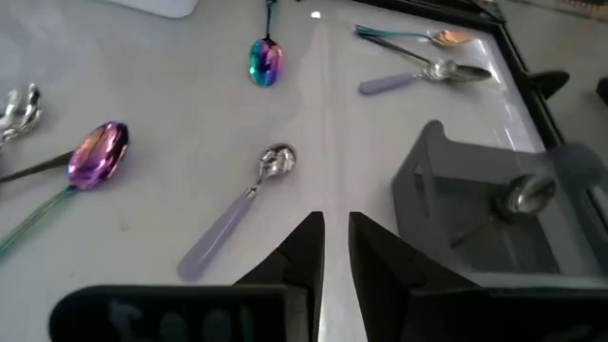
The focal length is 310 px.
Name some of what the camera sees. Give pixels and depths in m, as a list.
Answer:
- bin [476,205]: 0.345 m

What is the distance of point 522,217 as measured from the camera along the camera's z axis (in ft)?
1.082

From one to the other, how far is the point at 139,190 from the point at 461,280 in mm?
282

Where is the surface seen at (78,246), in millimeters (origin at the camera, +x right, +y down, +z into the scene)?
(-182, 58, 242)

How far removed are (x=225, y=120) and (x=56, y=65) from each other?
19.1cm

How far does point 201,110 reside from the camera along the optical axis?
1.111 feet

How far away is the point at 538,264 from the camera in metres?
0.320

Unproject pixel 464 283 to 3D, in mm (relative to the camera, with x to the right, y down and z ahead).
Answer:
(31, 22, 60)

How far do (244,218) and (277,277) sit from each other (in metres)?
0.230

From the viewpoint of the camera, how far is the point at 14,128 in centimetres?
27.4

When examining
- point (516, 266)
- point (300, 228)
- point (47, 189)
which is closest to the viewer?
point (300, 228)

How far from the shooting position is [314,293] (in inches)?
2.67

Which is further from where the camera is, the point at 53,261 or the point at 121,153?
the point at 121,153

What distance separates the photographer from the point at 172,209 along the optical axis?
0.900 feet

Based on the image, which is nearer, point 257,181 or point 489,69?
point 257,181

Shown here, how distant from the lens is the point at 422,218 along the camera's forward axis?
26.8 cm

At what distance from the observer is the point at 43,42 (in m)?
0.343

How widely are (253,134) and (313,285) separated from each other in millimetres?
285
